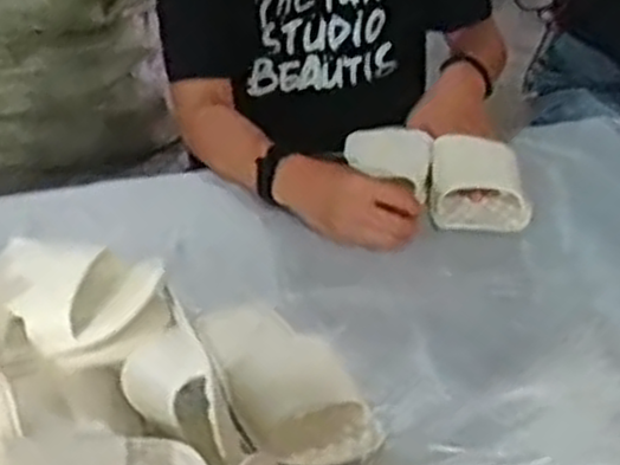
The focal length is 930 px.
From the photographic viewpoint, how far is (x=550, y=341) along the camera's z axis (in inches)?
31.87

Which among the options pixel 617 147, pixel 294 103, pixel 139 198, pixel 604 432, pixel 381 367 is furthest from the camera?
pixel 294 103

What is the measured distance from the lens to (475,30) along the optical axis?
1.350 m

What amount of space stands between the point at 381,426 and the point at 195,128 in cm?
59.6

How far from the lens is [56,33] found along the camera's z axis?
2.492 m

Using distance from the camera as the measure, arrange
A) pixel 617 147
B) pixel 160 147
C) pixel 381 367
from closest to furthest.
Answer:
pixel 381 367, pixel 617 147, pixel 160 147

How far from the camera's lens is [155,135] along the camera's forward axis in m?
2.669

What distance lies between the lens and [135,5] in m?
2.337

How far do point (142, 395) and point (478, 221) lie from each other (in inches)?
19.36

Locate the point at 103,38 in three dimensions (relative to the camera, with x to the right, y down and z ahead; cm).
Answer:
(-54.0, -50.8, 245.5)

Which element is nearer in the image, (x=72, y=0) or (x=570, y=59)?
(x=570, y=59)

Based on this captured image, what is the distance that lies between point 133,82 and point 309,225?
1652mm

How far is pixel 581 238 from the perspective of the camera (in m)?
0.951

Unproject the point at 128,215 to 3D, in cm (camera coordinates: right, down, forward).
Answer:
(-20.3, -1.8, 104.4)

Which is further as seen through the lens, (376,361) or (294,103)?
(294,103)

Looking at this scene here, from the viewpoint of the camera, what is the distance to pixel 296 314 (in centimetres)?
83.7

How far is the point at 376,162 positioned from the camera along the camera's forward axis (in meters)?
1.132

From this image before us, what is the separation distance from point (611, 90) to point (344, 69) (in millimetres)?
416

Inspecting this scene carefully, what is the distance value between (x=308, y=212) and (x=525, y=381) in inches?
13.39

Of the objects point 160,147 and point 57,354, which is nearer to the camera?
point 57,354

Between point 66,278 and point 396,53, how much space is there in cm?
94.4

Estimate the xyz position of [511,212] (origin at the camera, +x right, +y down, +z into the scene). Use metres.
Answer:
(0.222, -0.022, 1.015)

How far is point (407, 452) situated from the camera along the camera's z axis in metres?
0.698
